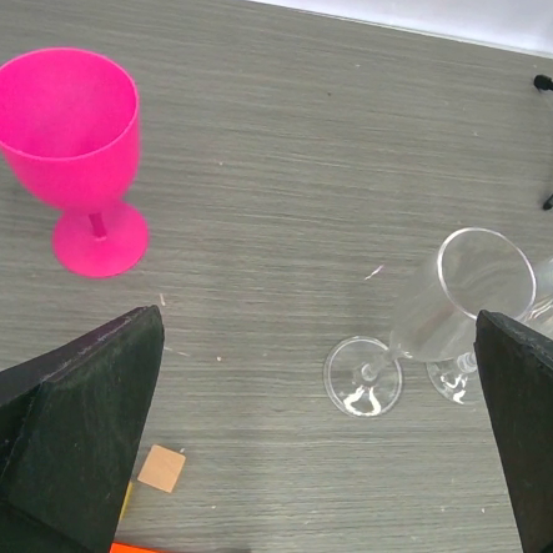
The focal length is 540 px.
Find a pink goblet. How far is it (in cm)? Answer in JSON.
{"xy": [60, 96], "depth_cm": 34.2}
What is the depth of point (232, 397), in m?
0.416
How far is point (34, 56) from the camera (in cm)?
31.6
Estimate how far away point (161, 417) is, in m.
0.398
